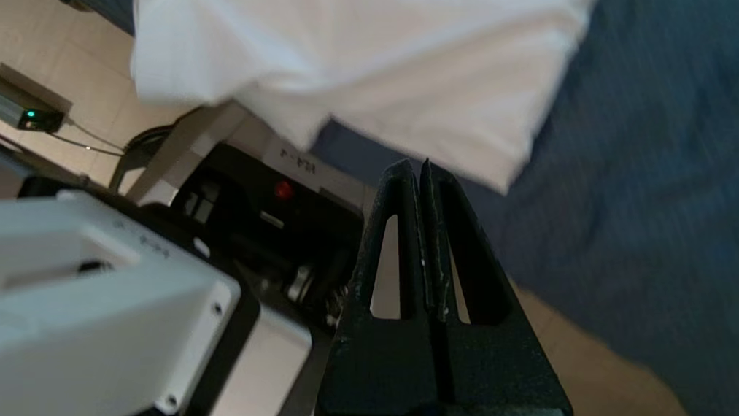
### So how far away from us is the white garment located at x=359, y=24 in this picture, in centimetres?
Roughly 33.7 cm.

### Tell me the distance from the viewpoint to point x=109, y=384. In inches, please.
Maybe 13.6 in.

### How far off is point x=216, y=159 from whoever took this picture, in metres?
It's 0.727 m away.

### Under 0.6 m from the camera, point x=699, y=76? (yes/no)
yes

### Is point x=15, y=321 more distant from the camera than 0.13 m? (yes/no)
yes

